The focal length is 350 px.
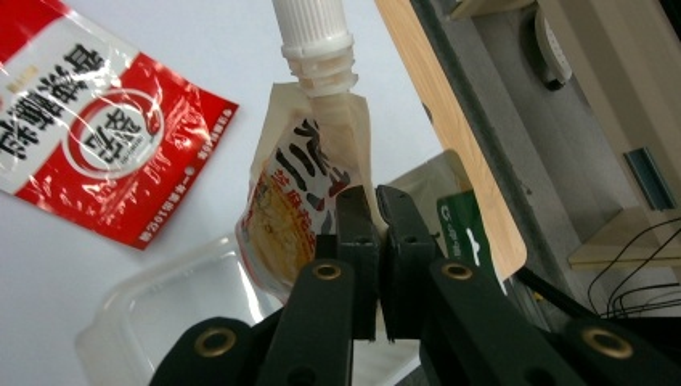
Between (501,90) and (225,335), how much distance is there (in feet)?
5.545

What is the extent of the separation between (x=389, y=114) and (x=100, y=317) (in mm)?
346

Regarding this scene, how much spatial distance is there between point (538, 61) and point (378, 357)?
1823 mm

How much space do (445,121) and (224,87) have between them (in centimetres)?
30.2

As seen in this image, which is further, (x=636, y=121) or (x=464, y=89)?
(x=464, y=89)

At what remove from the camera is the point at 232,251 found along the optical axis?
30.7 centimetres

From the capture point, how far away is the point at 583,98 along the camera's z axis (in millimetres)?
1779

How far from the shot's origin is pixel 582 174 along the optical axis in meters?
1.610

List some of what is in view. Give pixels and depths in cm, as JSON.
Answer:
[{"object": "white screw cap", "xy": [312, 32], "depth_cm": 8.4}]

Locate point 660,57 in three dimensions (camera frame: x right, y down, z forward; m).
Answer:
(0.929, -0.394, 1.001)

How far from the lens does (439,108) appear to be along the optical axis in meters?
0.490

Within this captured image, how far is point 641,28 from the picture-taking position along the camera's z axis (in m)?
1.014

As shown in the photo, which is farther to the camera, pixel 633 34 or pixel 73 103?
pixel 633 34

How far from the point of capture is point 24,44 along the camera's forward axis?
26.8cm

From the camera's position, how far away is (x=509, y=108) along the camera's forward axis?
1503 mm

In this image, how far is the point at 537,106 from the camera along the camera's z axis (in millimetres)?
1592

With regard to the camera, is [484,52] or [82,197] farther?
[484,52]

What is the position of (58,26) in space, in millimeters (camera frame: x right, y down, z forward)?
(-231, -137, 284)
